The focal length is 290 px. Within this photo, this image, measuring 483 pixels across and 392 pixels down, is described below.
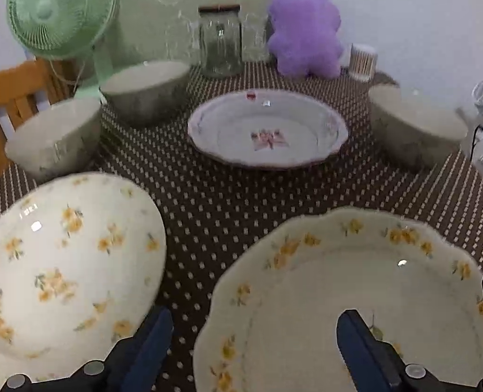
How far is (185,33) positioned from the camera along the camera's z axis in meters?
0.524

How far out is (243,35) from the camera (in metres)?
0.534

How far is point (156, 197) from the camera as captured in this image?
0.269 metres

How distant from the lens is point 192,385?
0.143m

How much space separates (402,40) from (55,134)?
2.250 feet

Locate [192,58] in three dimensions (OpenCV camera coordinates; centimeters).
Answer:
(-10.5, -29.6, 56.5)

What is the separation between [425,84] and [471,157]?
215mm

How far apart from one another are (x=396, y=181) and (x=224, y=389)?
268mm

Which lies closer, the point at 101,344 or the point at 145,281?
the point at 101,344

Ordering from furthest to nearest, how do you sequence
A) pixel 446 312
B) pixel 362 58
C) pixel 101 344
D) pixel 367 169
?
pixel 362 58, pixel 367 169, pixel 446 312, pixel 101 344

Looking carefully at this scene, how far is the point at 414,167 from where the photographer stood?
0.864ft

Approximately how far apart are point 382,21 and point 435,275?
567mm

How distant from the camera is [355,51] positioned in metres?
0.466

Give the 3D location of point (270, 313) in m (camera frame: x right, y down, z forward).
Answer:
(0.017, 0.071, 0.164)

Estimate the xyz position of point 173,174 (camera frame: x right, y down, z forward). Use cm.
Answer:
(-7.0, -2.3, 29.3)

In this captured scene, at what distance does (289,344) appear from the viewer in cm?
15.0

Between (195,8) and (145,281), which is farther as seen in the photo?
(195,8)

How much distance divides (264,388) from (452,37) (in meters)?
0.787

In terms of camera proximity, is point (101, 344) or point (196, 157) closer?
point (101, 344)

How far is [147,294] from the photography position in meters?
0.159

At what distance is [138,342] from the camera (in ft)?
0.260

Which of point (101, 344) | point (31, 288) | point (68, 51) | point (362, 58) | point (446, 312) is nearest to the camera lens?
point (101, 344)

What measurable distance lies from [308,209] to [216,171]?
101 millimetres
